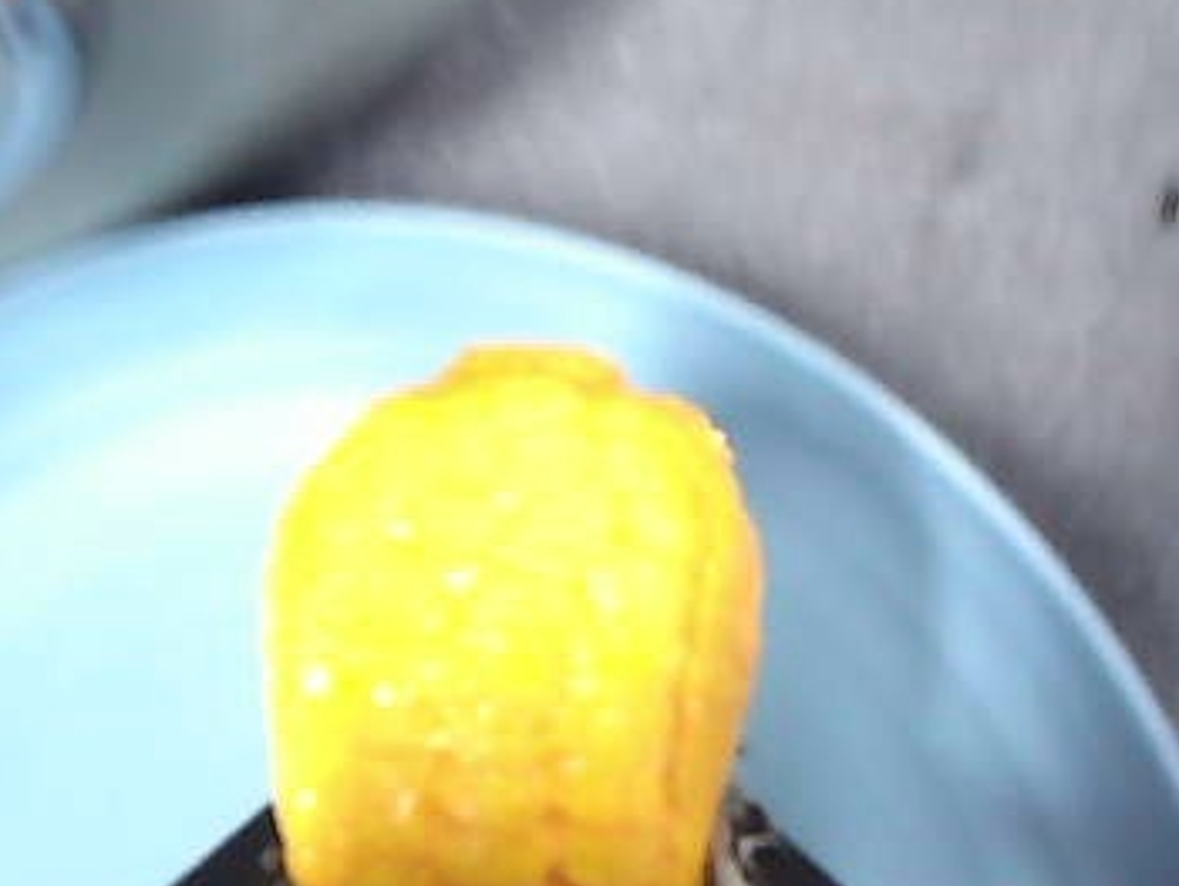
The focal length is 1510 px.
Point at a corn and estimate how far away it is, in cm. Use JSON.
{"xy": [520, 571], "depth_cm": 10.7}
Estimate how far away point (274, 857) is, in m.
0.12
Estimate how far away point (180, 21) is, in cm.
15.8
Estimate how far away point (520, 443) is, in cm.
11.1
